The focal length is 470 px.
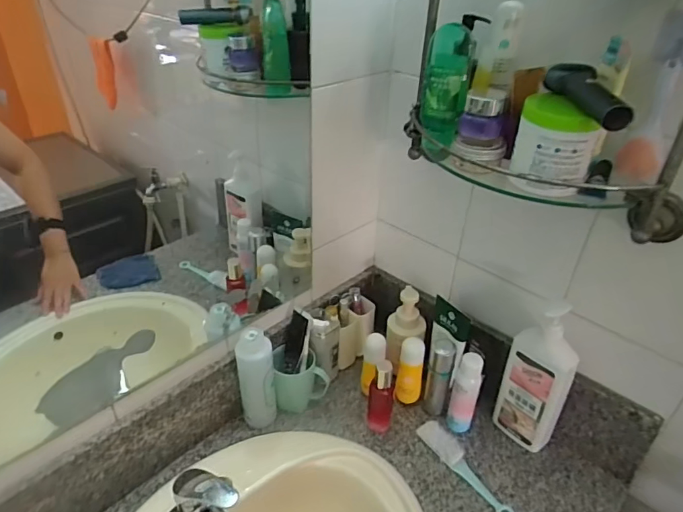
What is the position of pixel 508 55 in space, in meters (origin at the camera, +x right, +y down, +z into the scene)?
(0.225, -0.270, 0.636)

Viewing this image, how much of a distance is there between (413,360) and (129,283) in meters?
0.746

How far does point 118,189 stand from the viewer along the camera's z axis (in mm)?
1477

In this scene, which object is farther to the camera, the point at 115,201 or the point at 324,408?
the point at 115,201

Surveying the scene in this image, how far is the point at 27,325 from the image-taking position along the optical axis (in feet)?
3.429

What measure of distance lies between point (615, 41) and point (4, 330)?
4.049ft

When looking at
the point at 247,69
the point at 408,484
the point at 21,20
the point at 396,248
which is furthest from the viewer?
the point at 21,20

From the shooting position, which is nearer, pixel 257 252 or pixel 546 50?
pixel 546 50

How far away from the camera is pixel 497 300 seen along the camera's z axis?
0.830m

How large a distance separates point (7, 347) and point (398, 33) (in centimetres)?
99.4

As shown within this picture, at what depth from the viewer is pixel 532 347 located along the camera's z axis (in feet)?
2.505

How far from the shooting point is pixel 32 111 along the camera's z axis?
7.754ft

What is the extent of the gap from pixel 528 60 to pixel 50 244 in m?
1.074

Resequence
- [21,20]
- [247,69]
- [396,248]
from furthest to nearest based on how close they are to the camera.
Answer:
[21,20] → [396,248] → [247,69]

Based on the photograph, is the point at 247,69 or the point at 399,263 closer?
the point at 247,69

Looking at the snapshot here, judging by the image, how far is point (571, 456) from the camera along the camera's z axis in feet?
2.690

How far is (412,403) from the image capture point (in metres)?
0.926

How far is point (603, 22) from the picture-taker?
58.7 centimetres

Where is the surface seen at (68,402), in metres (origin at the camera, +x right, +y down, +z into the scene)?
(-0.361, 0.194, 0.626)

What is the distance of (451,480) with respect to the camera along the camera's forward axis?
2.604 ft

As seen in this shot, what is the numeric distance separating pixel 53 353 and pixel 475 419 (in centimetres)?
89.4

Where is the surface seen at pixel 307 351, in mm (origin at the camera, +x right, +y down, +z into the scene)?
(-64, 181, 892)

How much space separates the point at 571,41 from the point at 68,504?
0.945 m
